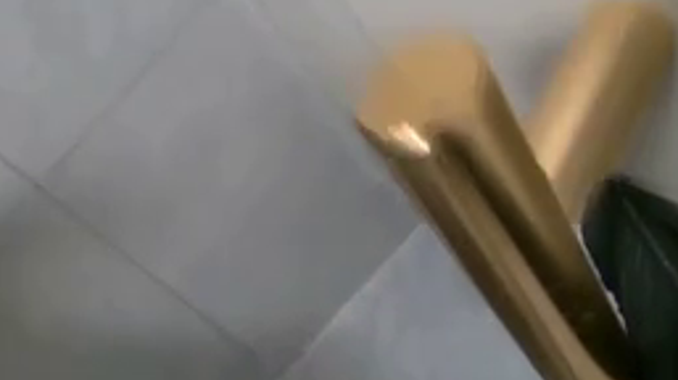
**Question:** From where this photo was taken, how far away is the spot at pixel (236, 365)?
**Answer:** 33.1 inches

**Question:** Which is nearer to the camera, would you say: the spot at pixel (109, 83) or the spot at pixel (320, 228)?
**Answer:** The spot at pixel (109, 83)

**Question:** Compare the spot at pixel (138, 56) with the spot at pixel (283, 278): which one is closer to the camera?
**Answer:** The spot at pixel (138, 56)

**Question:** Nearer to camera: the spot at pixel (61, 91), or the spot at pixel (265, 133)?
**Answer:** The spot at pixel (61, 91)

